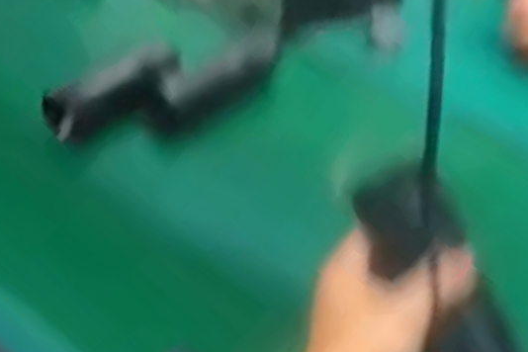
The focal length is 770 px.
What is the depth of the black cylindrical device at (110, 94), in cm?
87.8
